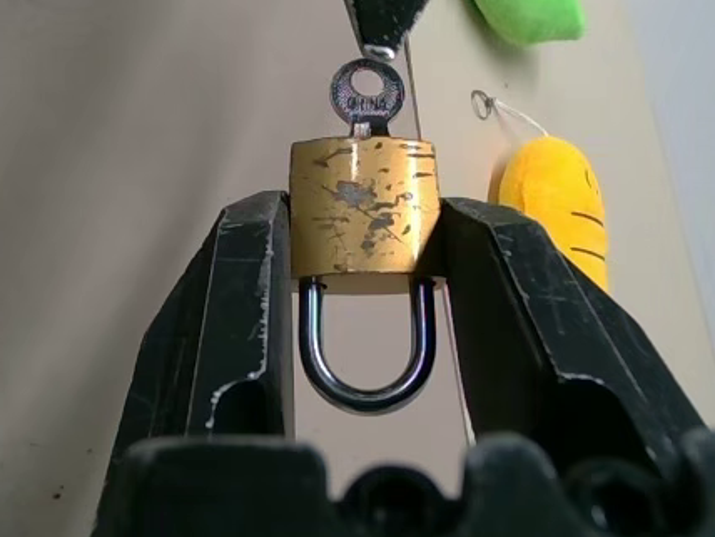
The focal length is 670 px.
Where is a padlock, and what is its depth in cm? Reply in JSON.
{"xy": [366, 184], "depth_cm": 10.2}
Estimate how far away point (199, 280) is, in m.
0.075
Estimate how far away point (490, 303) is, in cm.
7.9
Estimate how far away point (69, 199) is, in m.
0.160
